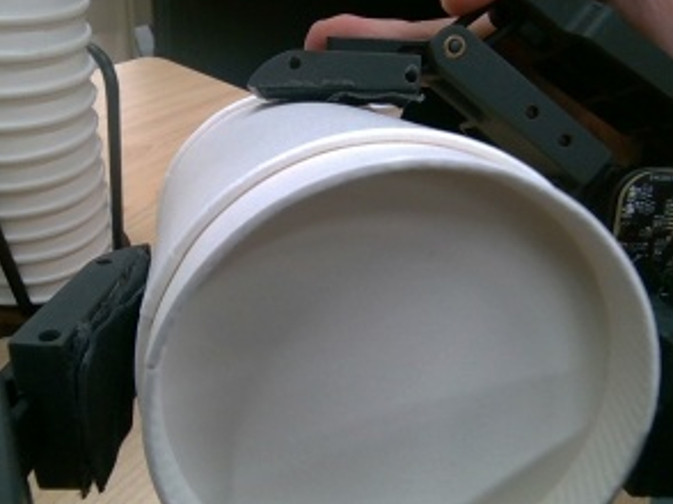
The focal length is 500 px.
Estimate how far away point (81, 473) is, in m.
0.07
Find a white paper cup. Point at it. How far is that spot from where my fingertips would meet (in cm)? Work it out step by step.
Where the fingertips would meet: pixel (325, 301), depth ≈ 11.4 cm
White paper cup: pixel (397, 379), depth ≈ 7.5 cm
Forward = object depth − fingertip depth = 7.5 − 11.4 = -3.9 cm
Right of the fingertips ≈ 0.8 cm
Down from the fingertips ≈ 0.9 cm
Straight-line distance = √(forward² + right² + down²) = √((-3.9)² + 0.8² + 0.9²) = 4.1 cm
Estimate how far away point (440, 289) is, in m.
0.07
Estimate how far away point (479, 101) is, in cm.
10.7
